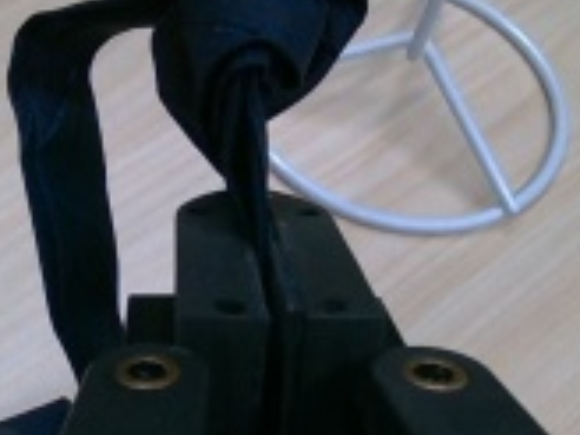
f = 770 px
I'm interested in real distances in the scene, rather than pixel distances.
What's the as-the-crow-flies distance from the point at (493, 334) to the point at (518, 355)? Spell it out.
One centimetre.
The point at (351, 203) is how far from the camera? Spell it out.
Twenty-eight centimetres.
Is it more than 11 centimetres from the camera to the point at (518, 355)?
Yes.
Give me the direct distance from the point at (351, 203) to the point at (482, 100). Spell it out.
Eight centimetres.
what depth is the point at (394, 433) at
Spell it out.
Seven centimetres.
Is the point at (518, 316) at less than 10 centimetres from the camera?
No.
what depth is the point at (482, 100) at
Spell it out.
Thirty-three centimetres.
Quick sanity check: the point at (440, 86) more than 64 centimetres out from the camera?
No.
